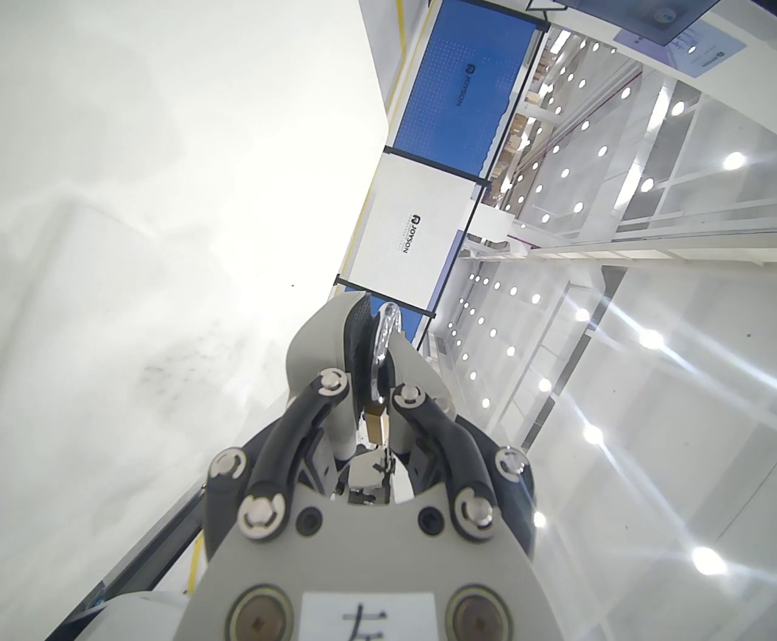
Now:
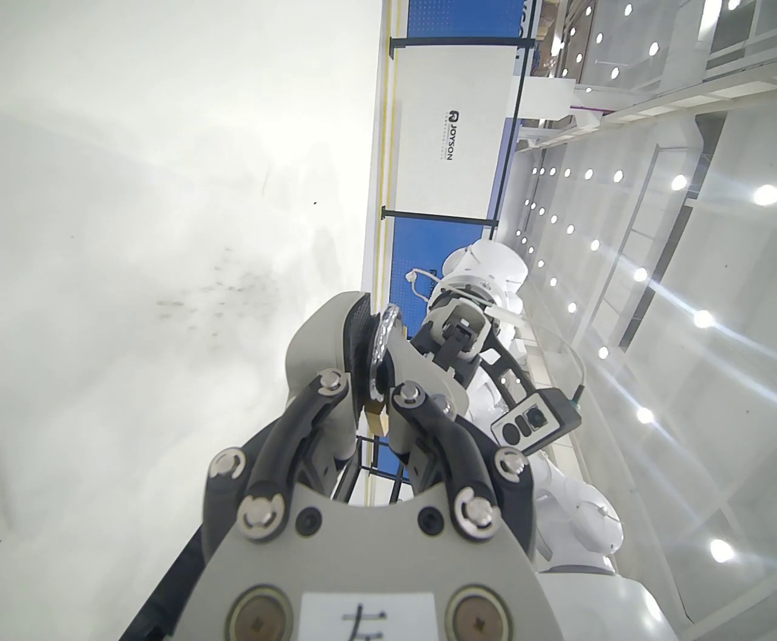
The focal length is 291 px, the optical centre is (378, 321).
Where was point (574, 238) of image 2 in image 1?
[495, 341]
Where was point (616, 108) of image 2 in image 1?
[542, 246]
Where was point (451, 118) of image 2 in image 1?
[414, 220]
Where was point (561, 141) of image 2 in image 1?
[496, 259]
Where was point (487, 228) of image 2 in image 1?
[425, 318]
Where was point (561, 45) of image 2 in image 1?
[509, 185]
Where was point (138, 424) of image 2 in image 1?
[82, 480]
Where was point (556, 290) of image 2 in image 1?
[475, 384]
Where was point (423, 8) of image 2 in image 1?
[410, 129]
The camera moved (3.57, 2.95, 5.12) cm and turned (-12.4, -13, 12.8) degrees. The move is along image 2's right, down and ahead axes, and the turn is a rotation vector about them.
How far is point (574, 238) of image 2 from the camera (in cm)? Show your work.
Match in image 1: (495, 341)
Lens distortion: small
Corrected for the turn = (495, 341) rotated by (12.4, 13, -12.8) degrees = (578, 237)
Shift in x = 578 - 574 = 4 px, too small to triangulate
Depth by eye: about 745.8 cm
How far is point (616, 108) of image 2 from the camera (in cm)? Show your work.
Match in image 1: (542, 246)
Lens distortion: too large to triangulate
Depth by eye: about 575.2 cm
